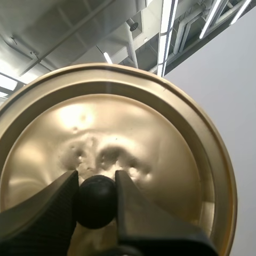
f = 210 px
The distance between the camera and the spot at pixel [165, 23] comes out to 7.2 ft.
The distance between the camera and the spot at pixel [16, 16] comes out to 5.4 ft.
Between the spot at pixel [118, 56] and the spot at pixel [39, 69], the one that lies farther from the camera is the spot at pixel [118, 56].
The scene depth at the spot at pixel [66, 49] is 7.2 ft.
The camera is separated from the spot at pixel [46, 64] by 7.3 ft.
